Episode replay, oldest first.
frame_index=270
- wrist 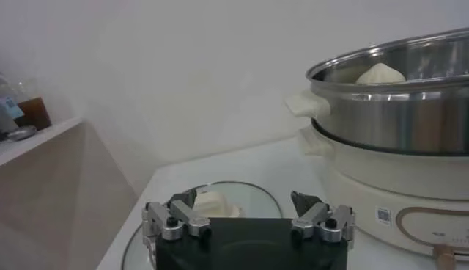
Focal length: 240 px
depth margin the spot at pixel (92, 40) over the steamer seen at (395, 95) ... 38.4 cm.
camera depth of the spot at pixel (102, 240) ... 86.0 cm.
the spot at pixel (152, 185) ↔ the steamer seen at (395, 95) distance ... 58.6 cm.
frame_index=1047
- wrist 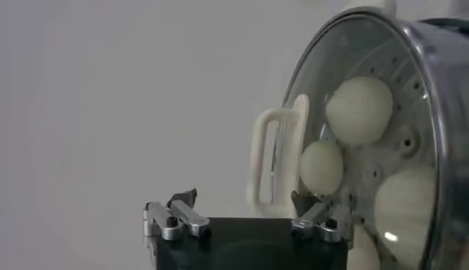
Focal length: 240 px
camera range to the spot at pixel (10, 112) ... 51.9 cm.
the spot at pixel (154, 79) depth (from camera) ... 53.2 cm.
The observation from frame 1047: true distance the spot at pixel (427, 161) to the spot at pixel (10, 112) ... 73.0 cm.
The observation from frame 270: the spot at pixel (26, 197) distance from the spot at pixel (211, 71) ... 74.9 cm.
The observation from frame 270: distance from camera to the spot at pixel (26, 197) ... 79.1 cm.
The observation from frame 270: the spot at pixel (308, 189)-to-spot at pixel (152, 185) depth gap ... 17.8 cm.
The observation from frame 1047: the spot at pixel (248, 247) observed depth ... 13.4 cm.
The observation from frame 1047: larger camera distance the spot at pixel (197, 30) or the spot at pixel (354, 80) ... The spot at pixel (197, 30).
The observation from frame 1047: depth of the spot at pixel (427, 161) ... 20.2 cm.
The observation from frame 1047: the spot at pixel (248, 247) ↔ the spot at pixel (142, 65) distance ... 49.8 cm.
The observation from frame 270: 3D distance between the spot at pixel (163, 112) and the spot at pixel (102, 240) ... 55.4 cm.
